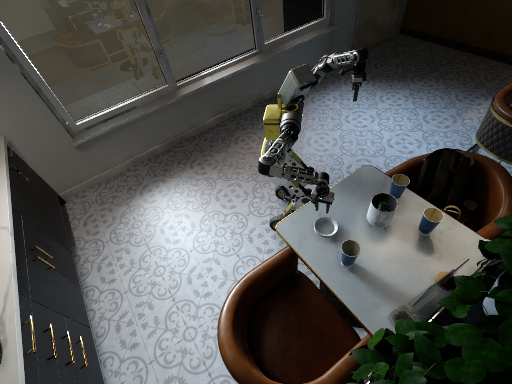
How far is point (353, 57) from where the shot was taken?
1.40 meters

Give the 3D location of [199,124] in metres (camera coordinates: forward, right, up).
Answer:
(3.518, -0.714, 0.853)

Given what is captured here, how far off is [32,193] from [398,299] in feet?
9.23

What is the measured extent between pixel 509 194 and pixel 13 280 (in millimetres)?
2718

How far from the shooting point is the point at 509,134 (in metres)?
2.09

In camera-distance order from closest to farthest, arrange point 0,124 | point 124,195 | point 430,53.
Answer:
point 0,124 → point 124,195 → point 430,53

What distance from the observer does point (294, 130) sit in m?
1.61

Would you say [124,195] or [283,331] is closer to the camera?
[283,331]

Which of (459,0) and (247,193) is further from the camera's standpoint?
(459,0)

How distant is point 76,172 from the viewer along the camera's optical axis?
2.99m

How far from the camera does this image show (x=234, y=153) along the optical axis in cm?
323.3

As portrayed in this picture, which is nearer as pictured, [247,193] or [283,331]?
[283,331]

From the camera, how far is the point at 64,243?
7.836 feet

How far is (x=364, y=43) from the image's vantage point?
14.374 feet

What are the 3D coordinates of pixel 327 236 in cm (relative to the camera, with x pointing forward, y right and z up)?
(152.3, 39.1, -24.3)

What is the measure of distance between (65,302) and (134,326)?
0.51m

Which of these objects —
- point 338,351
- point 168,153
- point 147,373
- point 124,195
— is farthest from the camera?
point 168,153

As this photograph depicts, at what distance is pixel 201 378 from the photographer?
5.991ft

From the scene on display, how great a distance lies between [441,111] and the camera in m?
3.25

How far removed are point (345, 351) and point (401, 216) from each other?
2.567 feet

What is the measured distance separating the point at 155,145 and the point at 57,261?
5.501 ft

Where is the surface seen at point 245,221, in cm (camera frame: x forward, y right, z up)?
(259.2, -9.8, -27.5)

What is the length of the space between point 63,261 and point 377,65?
4.51 m
